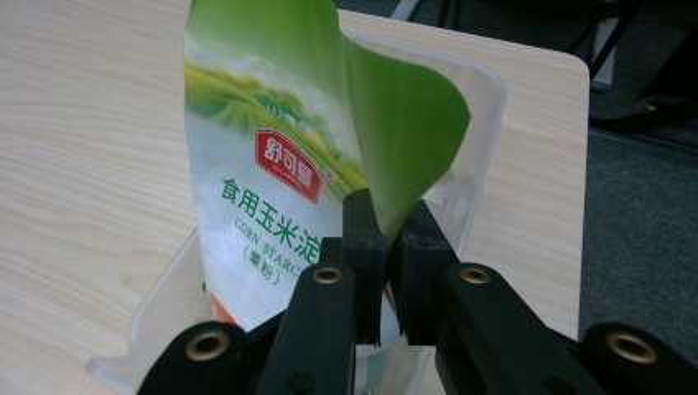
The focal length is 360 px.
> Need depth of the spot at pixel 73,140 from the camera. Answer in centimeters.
32.4 centimeters, roughly.
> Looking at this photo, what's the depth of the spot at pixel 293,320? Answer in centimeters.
I'd estimate 6.0 centimeters.
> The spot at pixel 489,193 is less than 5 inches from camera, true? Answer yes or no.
no
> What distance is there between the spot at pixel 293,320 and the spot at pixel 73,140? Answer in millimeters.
Around 365 millimeters.
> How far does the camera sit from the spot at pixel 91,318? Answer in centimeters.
Estimated at 24.1 centimeters.
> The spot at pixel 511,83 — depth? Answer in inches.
Roughly 13.6 inches.
